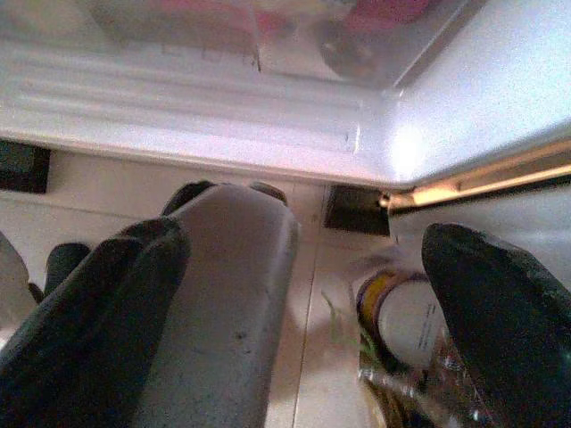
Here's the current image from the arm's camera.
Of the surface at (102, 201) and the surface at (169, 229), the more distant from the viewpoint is the surface at (102, 201).
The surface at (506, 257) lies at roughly 2.9 inches from the camera.
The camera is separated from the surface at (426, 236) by 4.0 inches.
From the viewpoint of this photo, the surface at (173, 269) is 3.6 inches away.
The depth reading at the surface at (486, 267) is 2.9 inches.
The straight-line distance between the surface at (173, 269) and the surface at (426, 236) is 2.7 inches.
